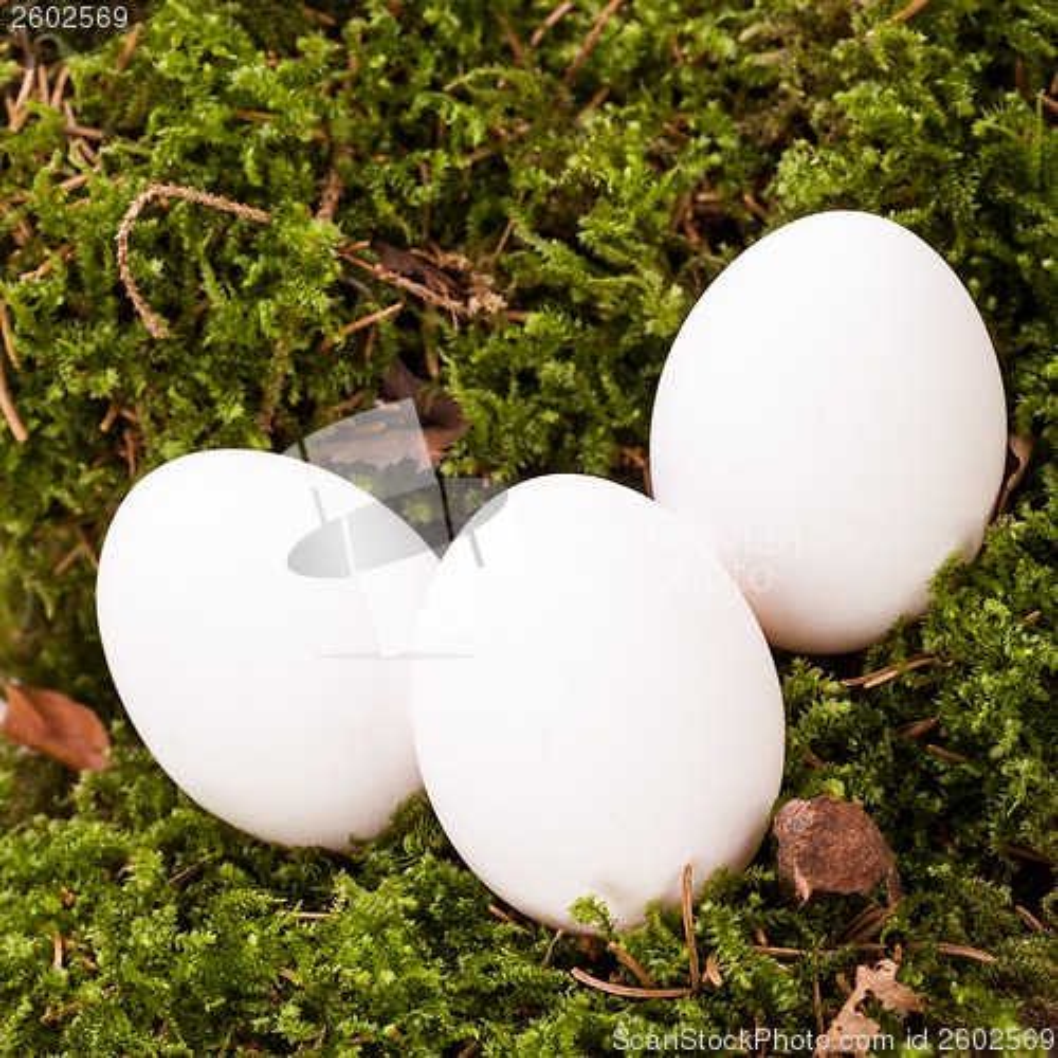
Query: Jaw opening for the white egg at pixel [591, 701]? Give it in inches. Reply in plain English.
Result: The width of the white egg at pixel [591, 701] is 1.7 in.
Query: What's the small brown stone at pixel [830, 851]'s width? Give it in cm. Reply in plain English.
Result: The width across the small brown stone at pixel [830, 851] works out to 1.6 cm.
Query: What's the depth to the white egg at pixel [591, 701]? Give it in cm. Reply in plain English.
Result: Looking through the camera, the white egg at pixel [591, 701] is about 21.9 cm away.
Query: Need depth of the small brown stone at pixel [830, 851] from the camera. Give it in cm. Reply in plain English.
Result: In this image, the depth of the small brown stone at pixel [830, 851] is roughly 22.4 cm.
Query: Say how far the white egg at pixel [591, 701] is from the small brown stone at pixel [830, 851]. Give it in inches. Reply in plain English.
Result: Going straight from the white egg at pixel [591, 701] to the small brown stone at pixel [830, 851] covers 1.4 in.
